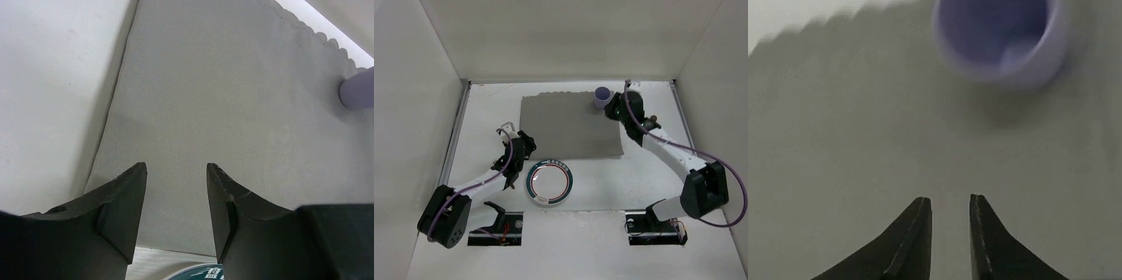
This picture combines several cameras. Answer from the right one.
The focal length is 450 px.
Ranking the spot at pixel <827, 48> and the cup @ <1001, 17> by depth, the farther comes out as the spot at pixel <827, 48>.
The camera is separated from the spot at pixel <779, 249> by 0.427 m.
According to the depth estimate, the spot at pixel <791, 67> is 0.474 m from the camera.
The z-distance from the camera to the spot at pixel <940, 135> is 0.379 m.
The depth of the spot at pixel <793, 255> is 0.417 m.
